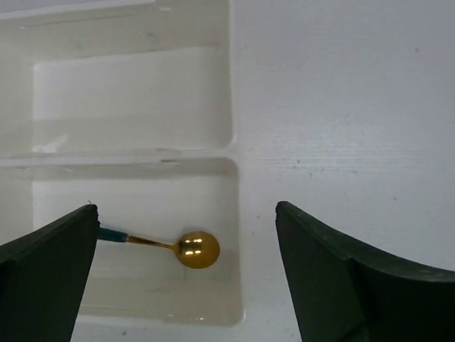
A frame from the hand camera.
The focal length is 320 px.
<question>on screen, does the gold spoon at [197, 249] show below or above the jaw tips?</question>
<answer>below</answer>
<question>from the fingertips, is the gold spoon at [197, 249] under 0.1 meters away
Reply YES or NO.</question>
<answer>NO</answer>
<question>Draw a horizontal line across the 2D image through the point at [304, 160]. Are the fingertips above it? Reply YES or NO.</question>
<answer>NO</answer>
